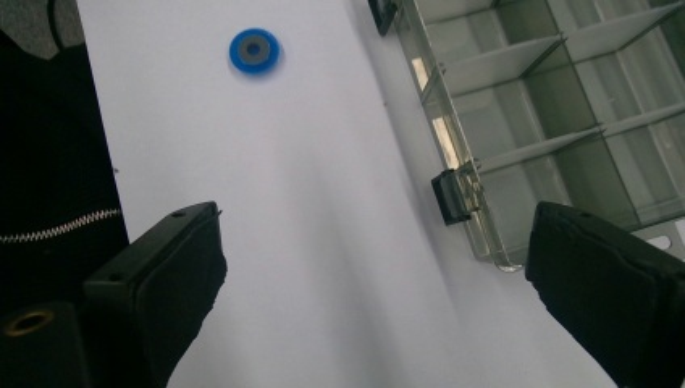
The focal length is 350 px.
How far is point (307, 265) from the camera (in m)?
0.192
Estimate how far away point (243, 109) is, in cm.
20.5
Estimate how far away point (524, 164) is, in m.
0.201
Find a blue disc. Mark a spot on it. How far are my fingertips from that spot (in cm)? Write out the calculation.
Where the fingertips would meet: pixel (369, 214), depth ≈ 11.2 cm
Blue disc: pixel (256, 49), depth ≈ 20.4 cm
Ahead = object depth - fingertip depth = 20.4 - 11.2 = 9.2 cm
Right of the fingertips ≈ -5.9 cm
Down from the fingertips ≈ -9.1 cm
Straight-line distance = √(ahead² + right² + down²) = √(9.2² + (-5.9)² + (-9.1)²) = 14.2 cm
